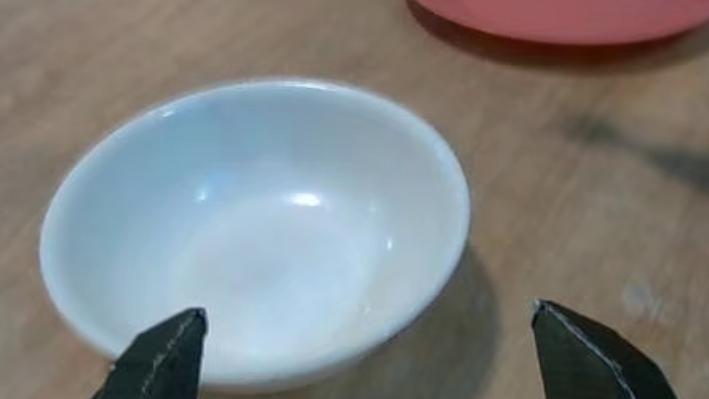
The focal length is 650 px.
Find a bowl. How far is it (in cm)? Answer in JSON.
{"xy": [297, 208], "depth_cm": 28.6}
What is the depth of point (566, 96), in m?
0.345
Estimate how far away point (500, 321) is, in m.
0.242
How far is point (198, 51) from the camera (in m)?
0.413
